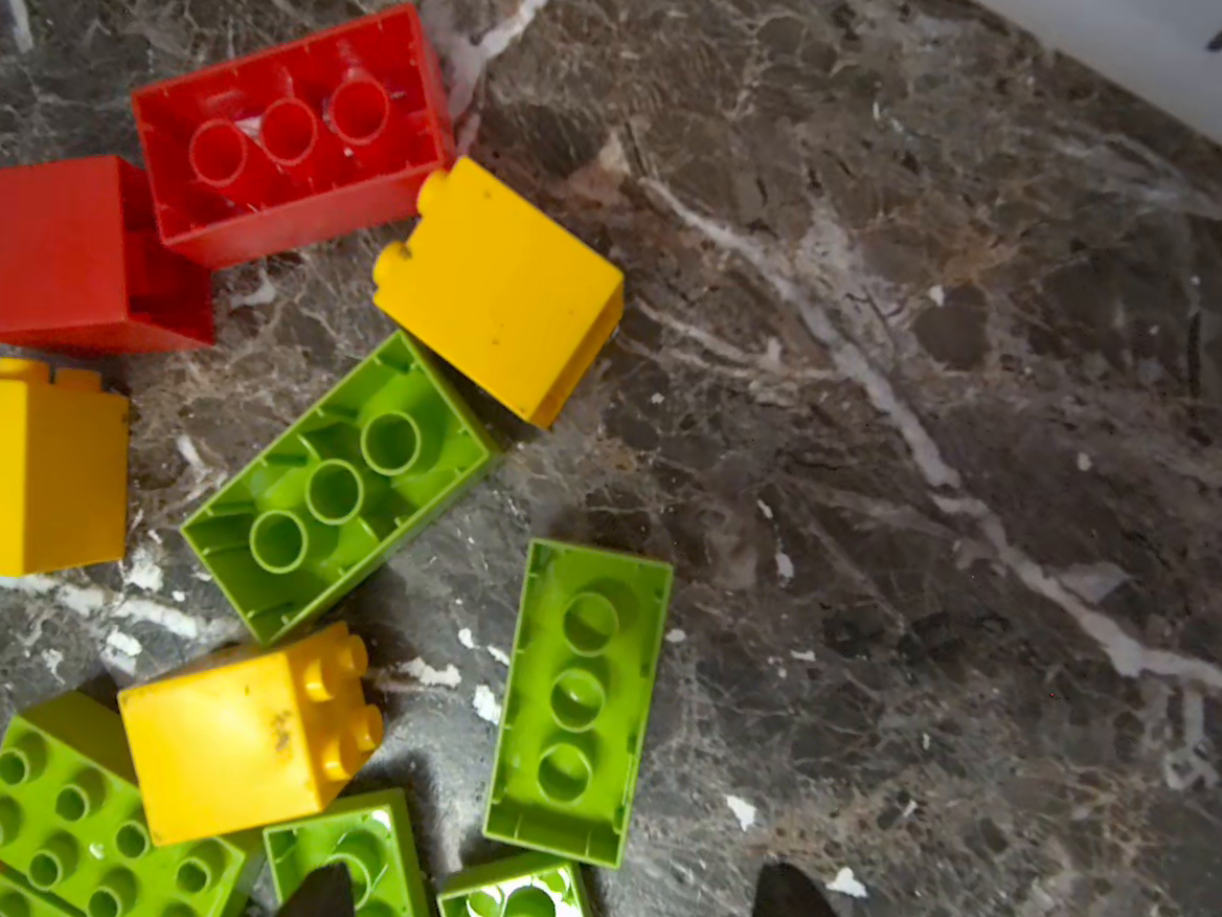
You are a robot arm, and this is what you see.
from the camera's view, the green brick at 592,598 is, relative to the red studded plastic brick at 293,144, on the right.
Sliding the red studded plastic brick at 293,144 over to the green brick at 592,598 would move it in the image in this vertical direction: down.
